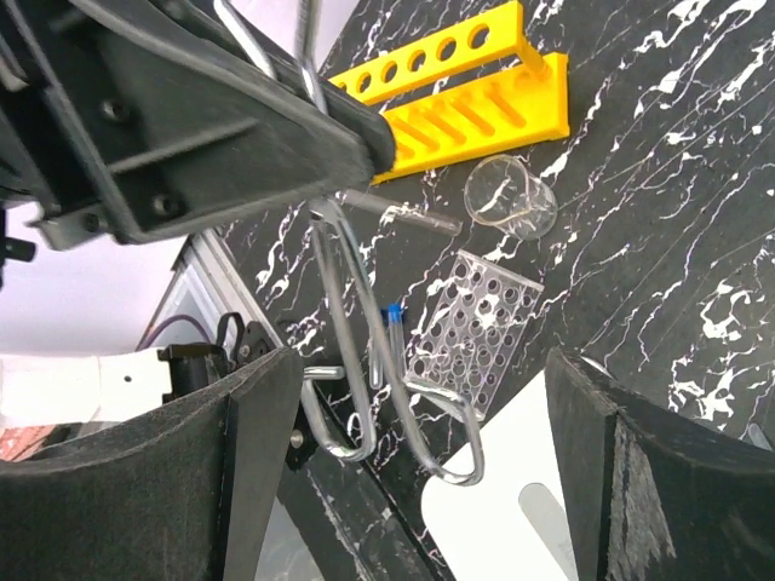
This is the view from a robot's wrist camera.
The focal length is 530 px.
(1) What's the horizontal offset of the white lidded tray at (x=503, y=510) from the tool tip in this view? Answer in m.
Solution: Roughly 0.054 meters to the right.
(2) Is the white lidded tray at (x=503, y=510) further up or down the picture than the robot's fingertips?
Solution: In the picture, the white lidded tray at (x=503, y=510) appears further down.
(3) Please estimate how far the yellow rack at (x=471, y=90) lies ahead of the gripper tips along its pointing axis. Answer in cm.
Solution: The yellow rack at (x=471, y=90): 40.0 centimeters.
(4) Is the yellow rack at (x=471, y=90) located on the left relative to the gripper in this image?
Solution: No.
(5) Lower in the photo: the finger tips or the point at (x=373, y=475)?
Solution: In the photo, the point at (x=373, y=475) appears lower than the finger tips.
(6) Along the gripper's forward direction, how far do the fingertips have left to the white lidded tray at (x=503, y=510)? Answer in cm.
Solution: It's 5.8 centimeters.
